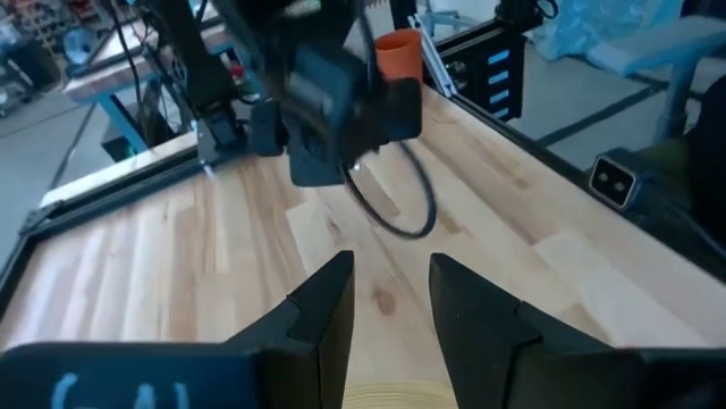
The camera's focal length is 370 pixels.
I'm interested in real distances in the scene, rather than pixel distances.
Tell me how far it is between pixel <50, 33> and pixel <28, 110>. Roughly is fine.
about 982 millimetres
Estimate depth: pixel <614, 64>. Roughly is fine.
about 722 millimetres
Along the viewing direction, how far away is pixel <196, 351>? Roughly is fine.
about 34 millimetres
